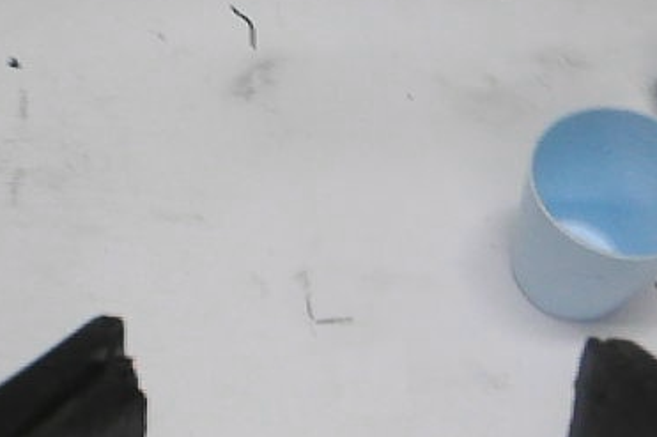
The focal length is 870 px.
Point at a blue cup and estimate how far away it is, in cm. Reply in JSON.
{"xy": [618, 193], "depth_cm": 40.9}
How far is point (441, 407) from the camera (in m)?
0.381
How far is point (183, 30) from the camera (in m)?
0.490
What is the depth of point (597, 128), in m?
0.385
